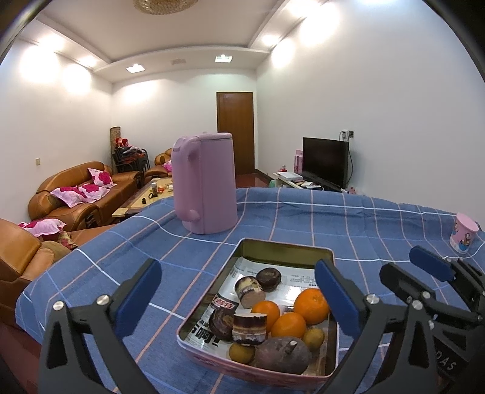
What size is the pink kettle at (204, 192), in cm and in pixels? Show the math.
True size ~ 21.1 cm
Edge pixels: (201, 134), (207, 234)
Size in pixels = sqrt((207 - 201)**2 + (234 - 134)**2) = 100 px
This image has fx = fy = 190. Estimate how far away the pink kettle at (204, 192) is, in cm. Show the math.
Distance = focal length * true size / size in pixels = 190 * 21.1 / 100 = 40.1 cm
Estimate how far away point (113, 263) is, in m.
0.27
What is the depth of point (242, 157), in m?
4.42
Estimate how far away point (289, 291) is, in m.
0.24
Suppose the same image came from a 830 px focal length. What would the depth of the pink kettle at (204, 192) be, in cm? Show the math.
Distance = focal length * true size / size in pixels = 830 * 21.1 / 100 = 175.1 cm
